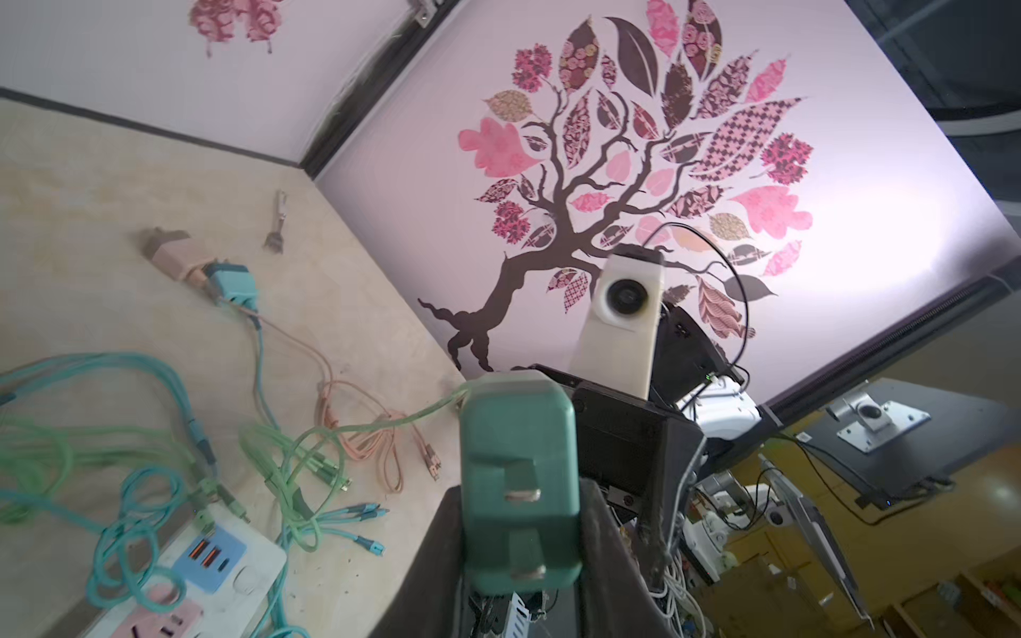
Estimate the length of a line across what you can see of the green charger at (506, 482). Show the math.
Actual size ≈ 2.5 cm
Edge pixels: (462, 484), (578, 479)
Size in pixels = √((578 - 462)² + (484 - 479)²) = 116 px
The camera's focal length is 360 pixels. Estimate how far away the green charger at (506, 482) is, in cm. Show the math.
Distance from the camera = focal length · actual size / size in pixels = 360 · 2.5 / 116 = 7.8 cm
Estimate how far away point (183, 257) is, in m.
0.397
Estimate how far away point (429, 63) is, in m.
0.757
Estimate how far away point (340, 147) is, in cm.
81.2
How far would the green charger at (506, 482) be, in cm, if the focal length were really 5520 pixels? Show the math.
Distance from the camera = focal length · actual size / size in pixels = 5520 · 2.5 / 116 = 119.0 cm
